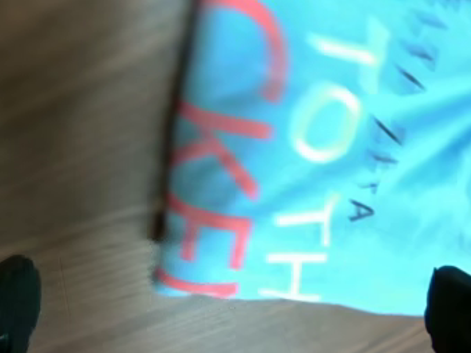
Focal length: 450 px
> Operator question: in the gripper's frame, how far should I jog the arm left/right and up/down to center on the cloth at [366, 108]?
right 67 mm / down 24 mm
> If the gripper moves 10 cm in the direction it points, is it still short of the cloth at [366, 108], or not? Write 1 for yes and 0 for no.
1
